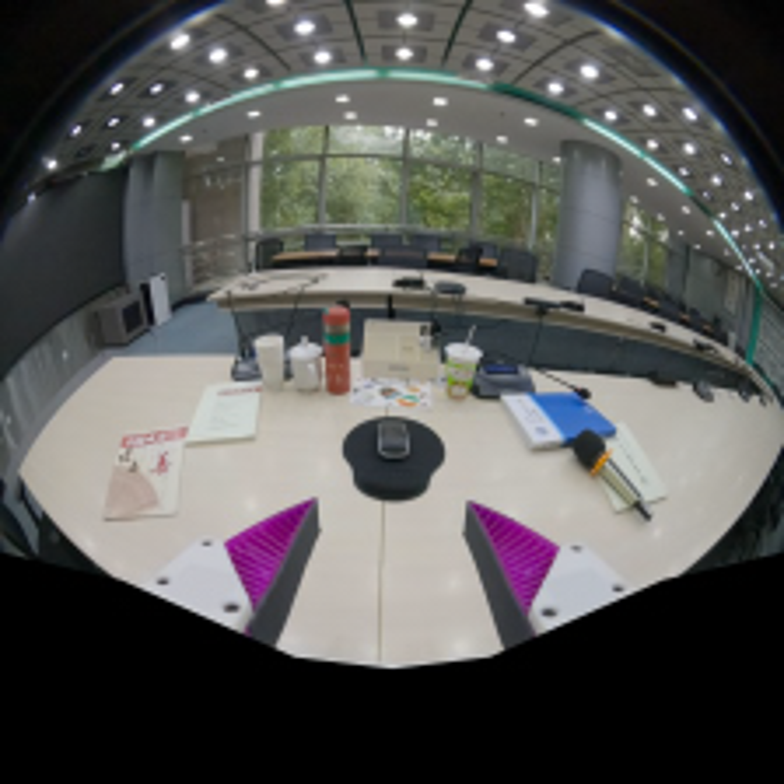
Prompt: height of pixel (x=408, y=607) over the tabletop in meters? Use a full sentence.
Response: Measured up from the tabletop, pixel (x=408, y=607) is at 0.000m.

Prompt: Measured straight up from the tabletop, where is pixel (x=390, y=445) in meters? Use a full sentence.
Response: Relative to the tabletop, the height of pixel (x=390, y=445) is 0.021m.

